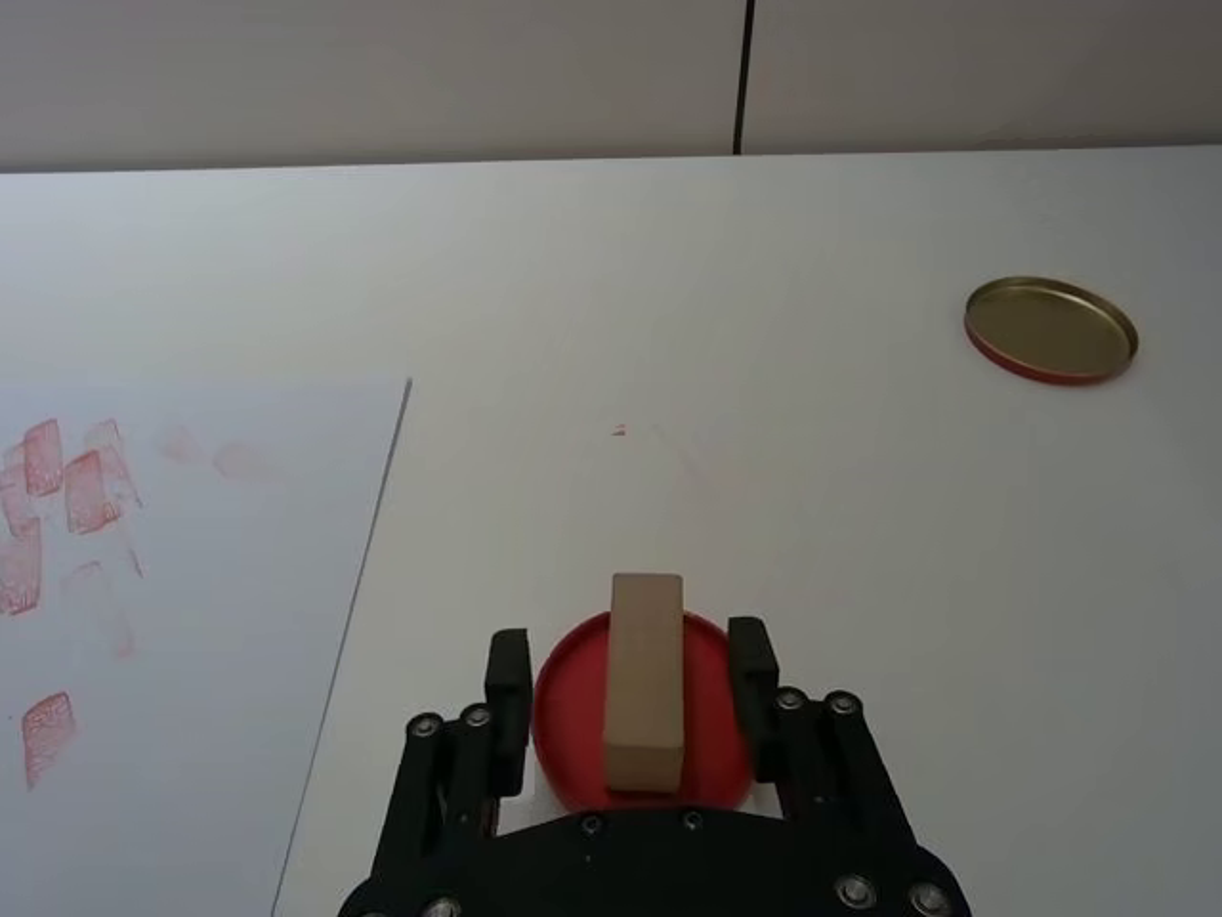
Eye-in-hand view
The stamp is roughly 17 mm across.
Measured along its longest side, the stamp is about 49 mm.
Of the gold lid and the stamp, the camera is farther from the gold lid.
